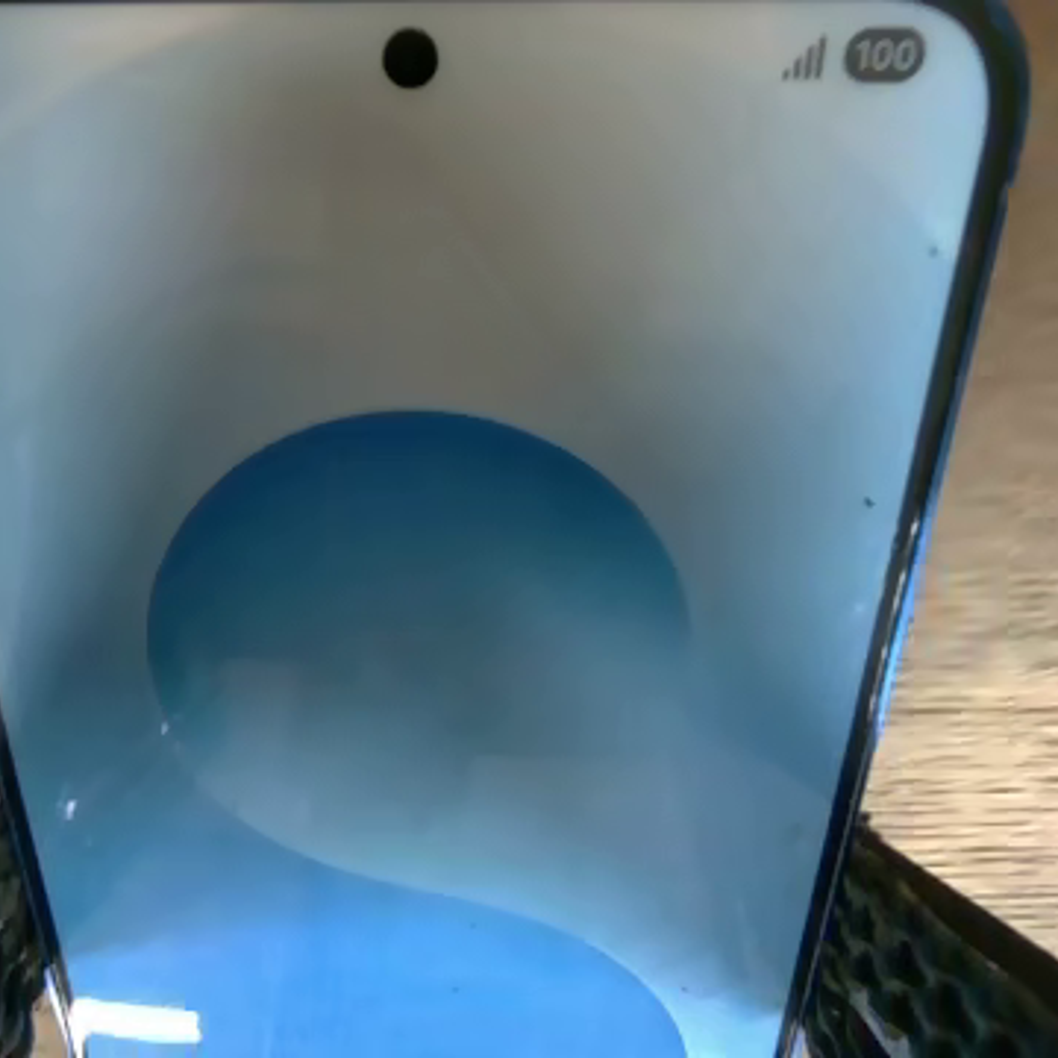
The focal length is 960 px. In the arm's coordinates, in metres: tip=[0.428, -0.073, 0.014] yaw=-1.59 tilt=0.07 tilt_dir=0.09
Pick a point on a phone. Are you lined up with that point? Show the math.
Phone: pixel (427, 312)
Where the gripper would land: (435, 868)
Error right in the image ~ -0.001 m
Error up in the image ~ 0.055 m
Image right, in the arm's axes = (cos(yaw), sin(yaw)) = (cos(-1.59), sin(-1.59)) = (-0.019, -1.000)
Image up, in the arm's axes = (-sin(yaw), cos(yaw)) = (1.000, -0.019)
Move = error right * image right + error up * image up = -0.001 * (-0.019, -1.000) + 0.055 * (1.000, -0.019) = (0.055, 0.000) m
Target = tip + move = (0.428, -0.073) + (0.055, 0.000) = (0.483, -0.073) m
Length of the move = sqrt(0.055**2 + 0.000**2) = 0.055 m
Lined up (within 0.02 m)? 0.055 >= 0.02, so no
